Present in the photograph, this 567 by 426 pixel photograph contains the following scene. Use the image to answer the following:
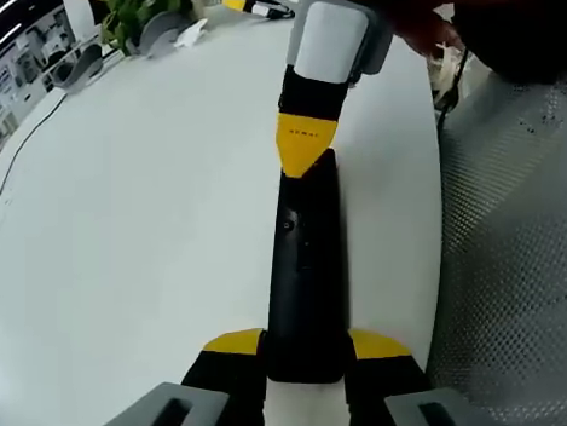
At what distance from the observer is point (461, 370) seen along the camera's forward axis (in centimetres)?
9.0

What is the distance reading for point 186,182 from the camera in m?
0.18

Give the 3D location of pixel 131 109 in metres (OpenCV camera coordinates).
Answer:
(-0.201, -0.129, 0.269)

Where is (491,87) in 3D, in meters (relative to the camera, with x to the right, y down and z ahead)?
(0.160, -0.097, 0.131)

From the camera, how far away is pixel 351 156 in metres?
0.18

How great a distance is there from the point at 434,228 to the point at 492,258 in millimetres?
46

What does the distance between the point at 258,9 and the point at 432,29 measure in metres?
0.46

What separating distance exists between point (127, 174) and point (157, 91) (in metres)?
0.15

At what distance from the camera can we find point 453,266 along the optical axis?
0.410 feet

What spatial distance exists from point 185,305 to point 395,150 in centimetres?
18.1

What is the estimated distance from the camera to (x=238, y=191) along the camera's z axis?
173 mm

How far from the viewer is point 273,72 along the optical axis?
26.3cm

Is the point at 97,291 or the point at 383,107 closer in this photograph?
the point at 97,291

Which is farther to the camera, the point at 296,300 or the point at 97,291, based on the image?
the point at 97,291

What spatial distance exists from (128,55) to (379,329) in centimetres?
66.4

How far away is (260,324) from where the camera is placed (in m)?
0.12

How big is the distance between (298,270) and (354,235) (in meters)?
0.04

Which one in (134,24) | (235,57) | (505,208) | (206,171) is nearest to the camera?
(505,208)

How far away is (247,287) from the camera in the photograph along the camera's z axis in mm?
137

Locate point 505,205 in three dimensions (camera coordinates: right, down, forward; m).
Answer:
(0.121, -0.003, 0.101)

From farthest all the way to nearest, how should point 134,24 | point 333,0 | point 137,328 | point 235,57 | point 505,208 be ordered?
point 134,24
point 235,57
point 137,328
point 505,208
point 333,0

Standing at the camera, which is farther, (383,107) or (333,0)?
(383,107)

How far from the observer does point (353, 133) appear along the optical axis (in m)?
0.19
